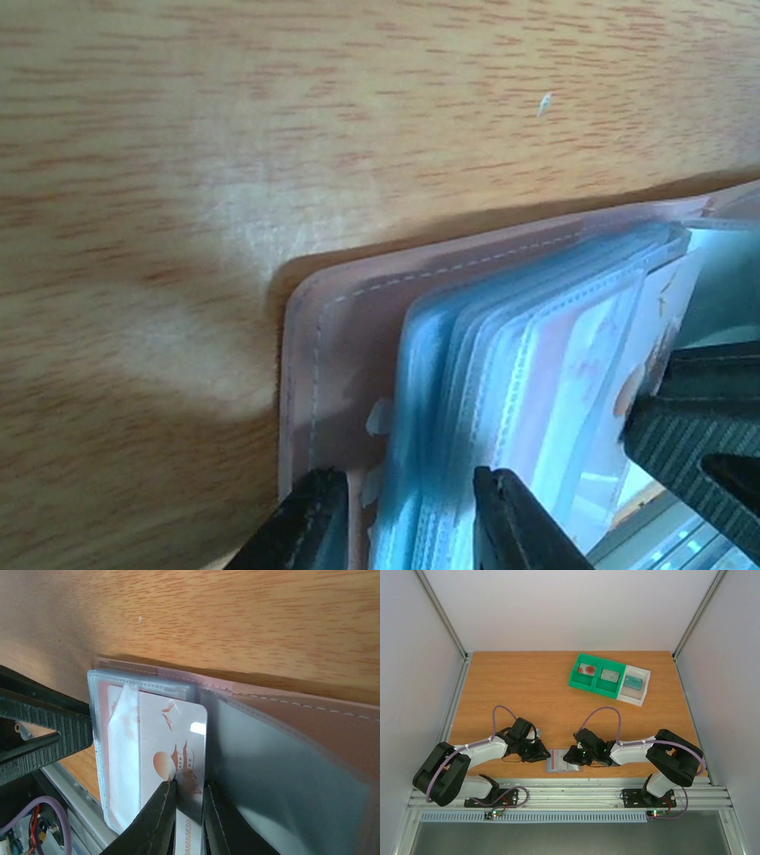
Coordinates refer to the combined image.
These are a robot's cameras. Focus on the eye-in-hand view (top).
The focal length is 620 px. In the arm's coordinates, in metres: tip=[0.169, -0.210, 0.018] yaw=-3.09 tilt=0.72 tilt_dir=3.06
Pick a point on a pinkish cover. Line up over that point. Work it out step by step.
Pinkish cover: at (333, 336)
Spot straight below the gripper: (410, 502)
Gap right in the image ≈ -0.006 m
Gap up in the image ≈ 0.029 m
Image right, in the arm's axes = (cos(yaw), sin(yaw)) = (cos(-3.09), sin(-3.09)) = (-0.999, -0.052)
Image up, in the arm's axes = (-sin(yaw), cos(yaw)) = (0.052, -0.999)
Move = gap right × image right + gap up × image up = -0.006 × (-0.999, -0.052) + 0.029 × (0.052, -0.999) = (0.008, -0.029) m
Target = tip + move = (0.169, -0.210) + (0.008, -0.029) = (0.177, -0.239) m
Distance to move = √(0.008² + (-0.029)²) = 0.030 m
Lined up to begin with (within 0.02 m)? 0.030 ≥ 0.02, so no
